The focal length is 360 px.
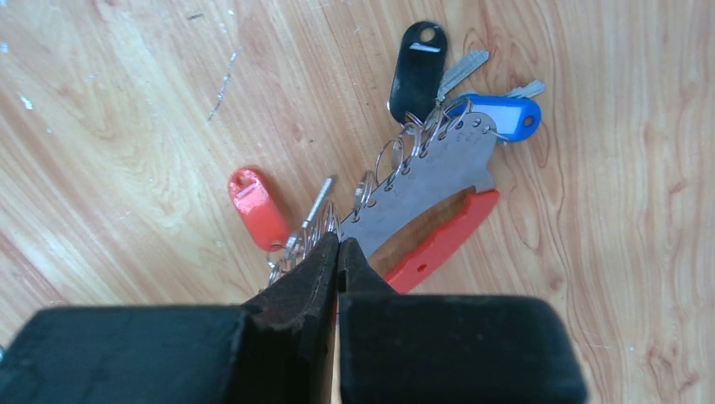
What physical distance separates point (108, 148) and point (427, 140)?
0.559 feet

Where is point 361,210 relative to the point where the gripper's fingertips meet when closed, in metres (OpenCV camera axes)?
(0.010, -0.013, 0.031)

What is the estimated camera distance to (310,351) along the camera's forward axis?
6.5 centimetres

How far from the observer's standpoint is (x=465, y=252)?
0.218 meters

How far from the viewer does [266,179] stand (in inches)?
7.92

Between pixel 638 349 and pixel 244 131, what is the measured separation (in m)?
0.295

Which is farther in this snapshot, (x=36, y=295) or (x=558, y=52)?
(x=36, y=295)

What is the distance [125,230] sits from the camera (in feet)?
0.707

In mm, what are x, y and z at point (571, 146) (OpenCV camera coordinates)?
(116, -29, 191)

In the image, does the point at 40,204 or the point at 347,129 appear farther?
the point at 40,204

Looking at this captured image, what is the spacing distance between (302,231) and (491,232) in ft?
0.363

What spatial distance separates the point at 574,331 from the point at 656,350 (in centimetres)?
6.2

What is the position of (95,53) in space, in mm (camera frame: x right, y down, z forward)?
(-127, -72, 176)

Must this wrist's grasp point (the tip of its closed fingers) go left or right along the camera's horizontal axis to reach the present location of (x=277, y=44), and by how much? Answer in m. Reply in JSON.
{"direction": "left", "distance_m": 0.031}

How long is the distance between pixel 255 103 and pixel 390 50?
0.073 meters

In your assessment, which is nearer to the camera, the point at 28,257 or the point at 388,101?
the point at 388,101

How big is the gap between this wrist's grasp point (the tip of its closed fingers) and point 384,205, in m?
0.042

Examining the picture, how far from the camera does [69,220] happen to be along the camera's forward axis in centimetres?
21.3

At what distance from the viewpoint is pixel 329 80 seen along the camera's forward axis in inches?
7.08

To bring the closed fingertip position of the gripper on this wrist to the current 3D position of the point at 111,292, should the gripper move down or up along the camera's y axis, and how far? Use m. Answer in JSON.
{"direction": "down", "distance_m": 0.043}

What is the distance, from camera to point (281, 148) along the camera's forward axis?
7.64 inches

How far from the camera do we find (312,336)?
0.066 meters

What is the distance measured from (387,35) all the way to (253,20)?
6.4cm

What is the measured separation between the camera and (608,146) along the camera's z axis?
0.625 feet

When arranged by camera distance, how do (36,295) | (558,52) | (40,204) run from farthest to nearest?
(36,295) > (40,204) > (558,52)

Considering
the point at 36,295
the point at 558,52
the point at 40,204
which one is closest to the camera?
the point at 558,52

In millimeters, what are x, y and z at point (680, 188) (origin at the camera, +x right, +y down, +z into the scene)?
(182, -6, 199)
